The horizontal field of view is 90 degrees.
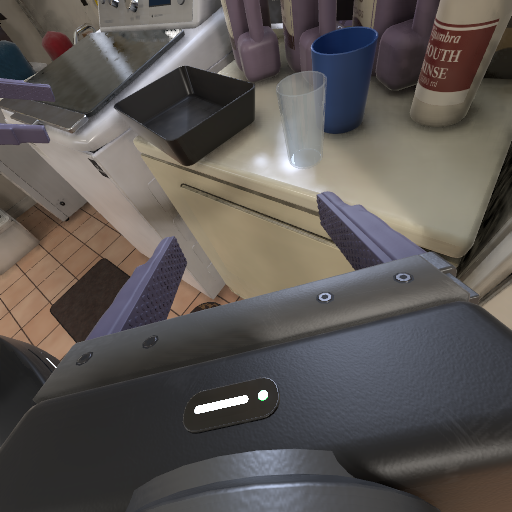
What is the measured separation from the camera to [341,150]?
17.92 inches

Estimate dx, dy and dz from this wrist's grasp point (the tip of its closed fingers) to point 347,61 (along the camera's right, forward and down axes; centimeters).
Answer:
(14.2, 19.6, -27.1)

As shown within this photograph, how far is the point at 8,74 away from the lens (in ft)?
4.59

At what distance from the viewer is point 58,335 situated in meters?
1.48

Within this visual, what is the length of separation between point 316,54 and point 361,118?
0.14 metres

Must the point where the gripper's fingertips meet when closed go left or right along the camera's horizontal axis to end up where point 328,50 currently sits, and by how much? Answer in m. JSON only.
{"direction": "right", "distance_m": 0.131}

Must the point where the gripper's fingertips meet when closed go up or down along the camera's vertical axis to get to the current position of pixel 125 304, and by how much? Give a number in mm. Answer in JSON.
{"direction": "down", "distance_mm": 40}

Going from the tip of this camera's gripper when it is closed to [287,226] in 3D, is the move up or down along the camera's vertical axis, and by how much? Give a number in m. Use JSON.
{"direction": "up", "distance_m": 0.041}

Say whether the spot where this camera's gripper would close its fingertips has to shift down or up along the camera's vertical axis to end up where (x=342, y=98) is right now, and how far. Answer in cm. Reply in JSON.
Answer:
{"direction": "up", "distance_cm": 24.4}

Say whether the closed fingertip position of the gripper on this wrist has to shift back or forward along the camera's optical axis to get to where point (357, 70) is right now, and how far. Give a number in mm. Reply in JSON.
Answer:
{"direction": "forward", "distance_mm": 208}

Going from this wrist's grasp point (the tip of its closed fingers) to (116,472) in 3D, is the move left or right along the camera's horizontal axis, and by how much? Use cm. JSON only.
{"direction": "left", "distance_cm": 1.9}

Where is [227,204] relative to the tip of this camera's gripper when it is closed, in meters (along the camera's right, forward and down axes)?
(-0.060, 0.402, -0.100)

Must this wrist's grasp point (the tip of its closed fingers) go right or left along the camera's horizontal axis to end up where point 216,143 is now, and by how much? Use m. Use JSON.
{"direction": "left", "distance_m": 0.076}

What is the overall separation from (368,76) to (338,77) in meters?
0.06

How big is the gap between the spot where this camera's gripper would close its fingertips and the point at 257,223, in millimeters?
385

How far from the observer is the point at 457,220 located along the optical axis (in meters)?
0.33

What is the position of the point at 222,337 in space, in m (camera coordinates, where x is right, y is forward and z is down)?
(-0.009, 0.066, 0.021)

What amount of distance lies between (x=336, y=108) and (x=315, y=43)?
106 millimetres

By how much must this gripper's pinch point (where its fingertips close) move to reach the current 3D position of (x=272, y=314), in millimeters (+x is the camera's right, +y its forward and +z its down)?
(10, -116, 34)

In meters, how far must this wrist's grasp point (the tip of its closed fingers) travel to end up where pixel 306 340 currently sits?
0.13
